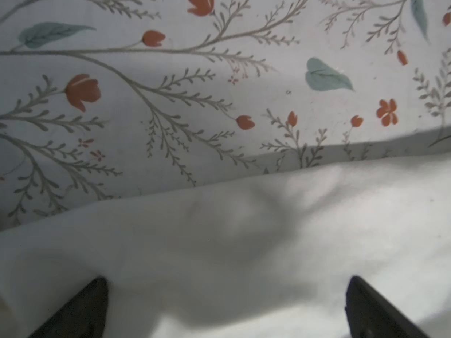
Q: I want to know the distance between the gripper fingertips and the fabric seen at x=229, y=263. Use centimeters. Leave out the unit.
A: 2.1
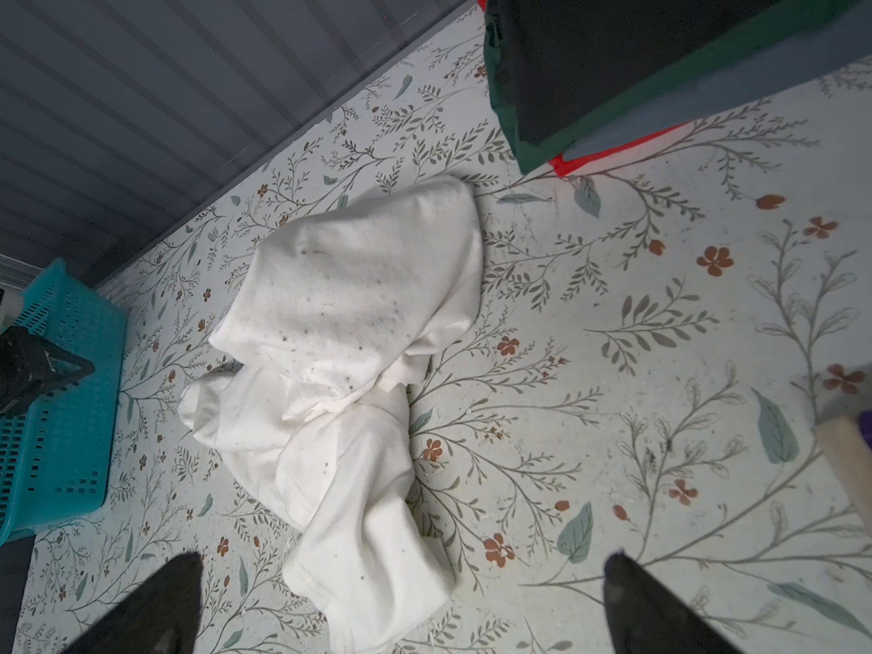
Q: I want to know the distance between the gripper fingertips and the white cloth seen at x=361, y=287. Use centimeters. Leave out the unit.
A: 21.8
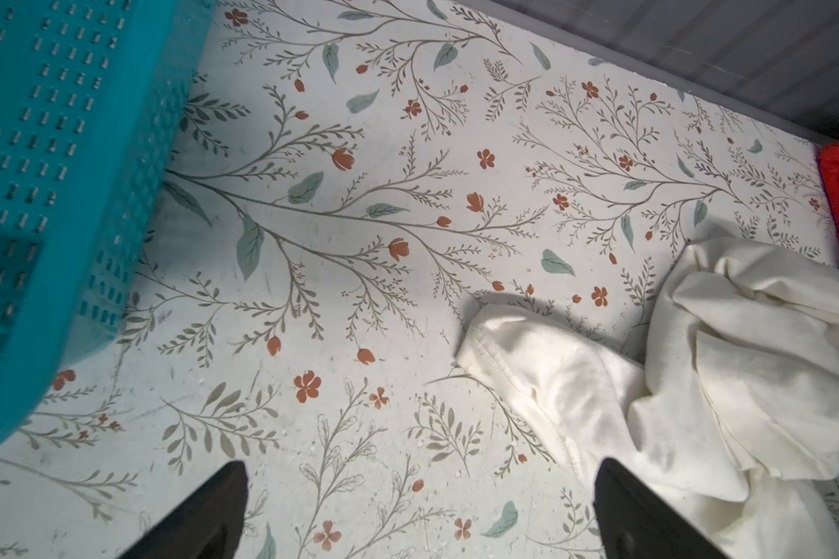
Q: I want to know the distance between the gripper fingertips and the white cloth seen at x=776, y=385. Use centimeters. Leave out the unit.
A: 30.0
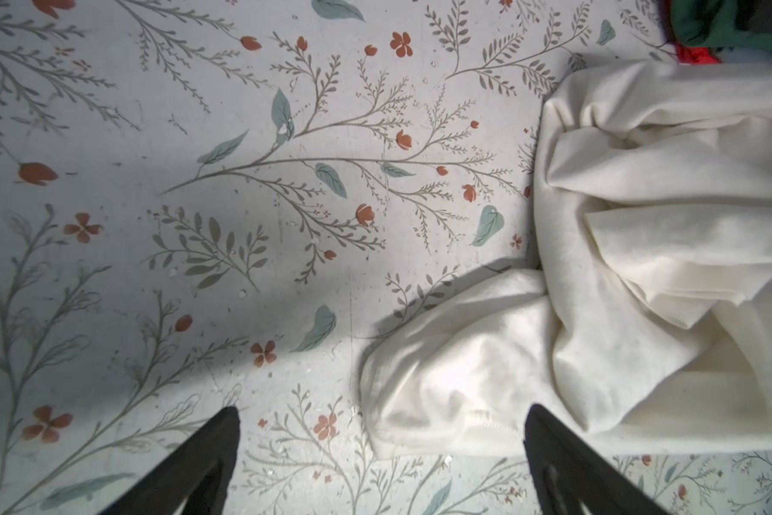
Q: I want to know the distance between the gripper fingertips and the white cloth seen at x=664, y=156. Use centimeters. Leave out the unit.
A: 21.1
